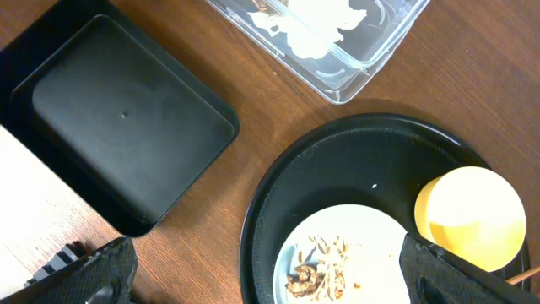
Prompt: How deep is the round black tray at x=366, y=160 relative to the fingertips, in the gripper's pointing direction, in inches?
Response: Roughly 10.0 inches.

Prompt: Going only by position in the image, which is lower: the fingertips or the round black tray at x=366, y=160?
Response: The fingertips.

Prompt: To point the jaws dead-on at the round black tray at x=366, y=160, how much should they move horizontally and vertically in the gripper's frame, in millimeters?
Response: Right by 128 millimeters / down by 97 millimeters.

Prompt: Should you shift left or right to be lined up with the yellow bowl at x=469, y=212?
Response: Right.

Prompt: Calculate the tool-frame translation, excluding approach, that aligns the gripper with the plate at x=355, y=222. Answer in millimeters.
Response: Right by 107 millimeters / down by 159 millimeters.

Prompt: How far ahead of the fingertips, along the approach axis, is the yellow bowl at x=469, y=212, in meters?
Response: Roughly 0.213 meters.

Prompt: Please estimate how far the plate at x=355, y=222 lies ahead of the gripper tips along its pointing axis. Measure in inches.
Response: Roughly 7.9 inches.

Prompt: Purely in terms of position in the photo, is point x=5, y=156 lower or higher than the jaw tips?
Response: Higher.

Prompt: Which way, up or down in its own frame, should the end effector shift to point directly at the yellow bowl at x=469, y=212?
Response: Down.

